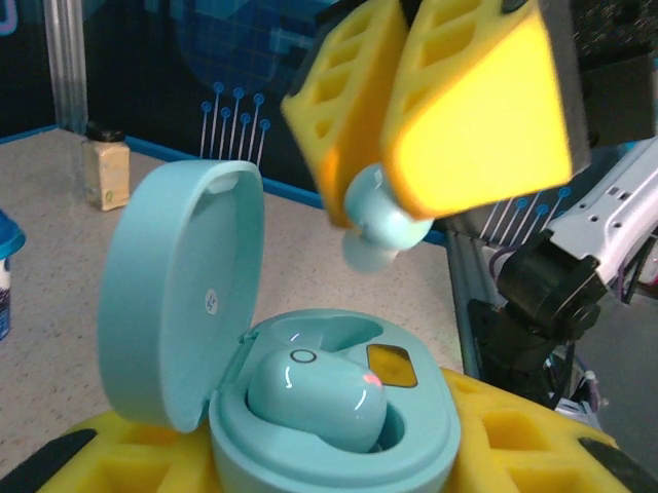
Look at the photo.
Of the two, the surface at (346,198) and the open pale teal charging case at pixel (308,469), which is closest to the camera?

The open pale teal charging case at pixel (308,469)

Does the surface at (84,431) lie farther from the camera than the surface at (67,252)?

No

The surface at (12,295) closer than 700 mm to the lens?

Yes

camera to the surface at (12,365) distance pls
I need it in millimetres.

309 mm

What's the z-distance of the surface at (358,206) from the camera (millimetres)?

73 mm

Between the surface at (346,198) and the open pale teal charging case at pixel (308,469), what's the distance (millimetres)?

46 mm

